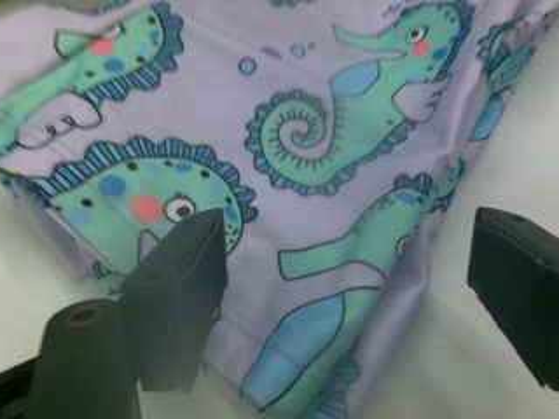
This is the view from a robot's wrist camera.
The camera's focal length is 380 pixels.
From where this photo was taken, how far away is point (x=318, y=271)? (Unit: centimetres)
About 12.3 centimetres from the camera.
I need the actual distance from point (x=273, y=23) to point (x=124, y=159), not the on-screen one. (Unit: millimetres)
They're about 92 millimetres apart.
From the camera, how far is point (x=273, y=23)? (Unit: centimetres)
It's roughly 17.3 centimetres from the lens.
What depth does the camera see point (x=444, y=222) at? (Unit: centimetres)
Approximately 13.2 centimetres.
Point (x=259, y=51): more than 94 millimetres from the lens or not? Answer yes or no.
Yes.
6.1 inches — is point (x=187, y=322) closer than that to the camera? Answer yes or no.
Yes.
